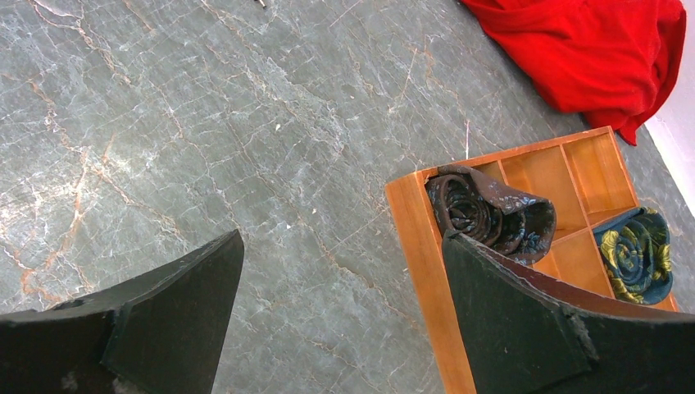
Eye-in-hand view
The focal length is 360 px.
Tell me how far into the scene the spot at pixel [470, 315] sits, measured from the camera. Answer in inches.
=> About 4.6 in from the camera.
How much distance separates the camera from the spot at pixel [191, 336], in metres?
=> That's 0.100 m.
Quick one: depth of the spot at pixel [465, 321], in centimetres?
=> Its depth is about 12.3 cm.
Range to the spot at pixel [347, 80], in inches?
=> 12.4 in from the camera.
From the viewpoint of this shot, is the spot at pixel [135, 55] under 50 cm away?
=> yes
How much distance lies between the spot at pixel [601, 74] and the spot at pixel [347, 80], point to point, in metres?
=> I'd say 0.263 m.
